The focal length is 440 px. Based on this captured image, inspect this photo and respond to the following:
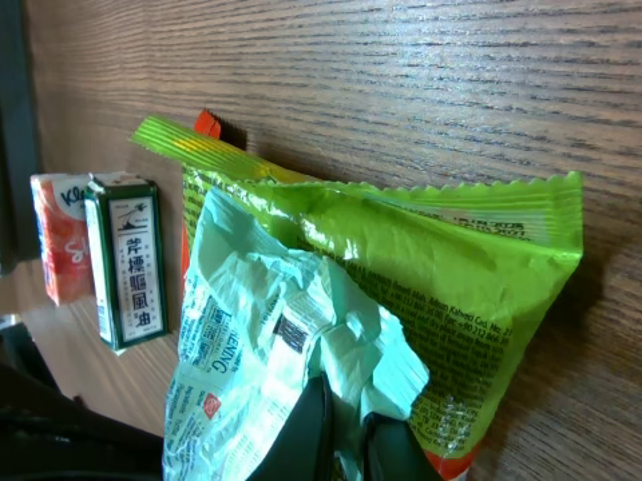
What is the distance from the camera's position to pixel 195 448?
0.12 m

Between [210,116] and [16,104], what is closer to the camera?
[210,116]

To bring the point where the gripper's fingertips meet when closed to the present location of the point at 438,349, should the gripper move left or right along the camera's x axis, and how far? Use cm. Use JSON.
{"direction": "right", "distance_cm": 2.0}

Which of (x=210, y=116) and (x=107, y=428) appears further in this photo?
(x=210, y=116)

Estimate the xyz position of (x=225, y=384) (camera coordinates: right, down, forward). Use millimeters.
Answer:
(-25, 38, 116)

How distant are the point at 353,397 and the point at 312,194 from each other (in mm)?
55

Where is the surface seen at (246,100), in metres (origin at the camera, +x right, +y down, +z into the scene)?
(-0.029, -0.056, 0.174)

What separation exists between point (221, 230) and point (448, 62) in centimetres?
7.5

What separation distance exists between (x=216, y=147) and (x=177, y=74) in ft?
0.30

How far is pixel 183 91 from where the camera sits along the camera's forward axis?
21.3 centimetres

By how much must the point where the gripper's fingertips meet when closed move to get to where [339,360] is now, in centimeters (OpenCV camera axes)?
(-0.2, -1.1, -1.1)

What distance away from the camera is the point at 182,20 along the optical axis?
20.4cm

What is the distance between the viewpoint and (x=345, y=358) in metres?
0.08

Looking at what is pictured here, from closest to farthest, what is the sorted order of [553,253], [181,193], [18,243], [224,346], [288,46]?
1. [553,253]
2. [224,346]
3. [288,46]
4. [181,193]
5. [18,243]

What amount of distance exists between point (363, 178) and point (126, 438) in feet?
0.44

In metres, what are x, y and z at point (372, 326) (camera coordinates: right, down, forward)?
(0.011, 0.017, 0.087)

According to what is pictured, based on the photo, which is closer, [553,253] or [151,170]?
[553,253]

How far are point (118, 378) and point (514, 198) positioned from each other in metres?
0.39

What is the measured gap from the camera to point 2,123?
1.488 ft

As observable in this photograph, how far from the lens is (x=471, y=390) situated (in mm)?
92

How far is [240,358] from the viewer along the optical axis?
11.4 cm

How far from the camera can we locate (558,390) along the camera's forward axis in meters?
0.10

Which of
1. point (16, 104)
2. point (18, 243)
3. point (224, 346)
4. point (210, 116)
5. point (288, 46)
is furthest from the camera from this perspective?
point (18, 243)

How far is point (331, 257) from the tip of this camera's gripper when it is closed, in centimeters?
3.3

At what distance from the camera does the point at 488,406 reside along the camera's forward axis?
0.305ft

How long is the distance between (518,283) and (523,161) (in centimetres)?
3.0

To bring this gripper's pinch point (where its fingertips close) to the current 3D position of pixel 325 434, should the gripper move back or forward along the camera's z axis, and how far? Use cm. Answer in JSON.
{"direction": "back", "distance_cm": 2.4}
